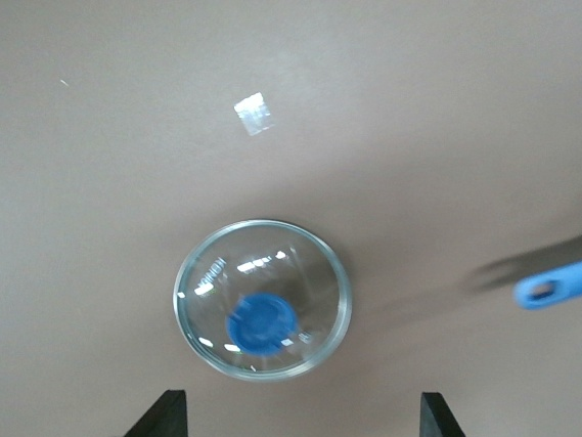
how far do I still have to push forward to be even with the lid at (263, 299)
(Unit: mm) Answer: around 208 mm
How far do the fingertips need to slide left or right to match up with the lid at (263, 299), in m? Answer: left by 0.053 m
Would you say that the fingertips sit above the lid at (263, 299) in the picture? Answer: no
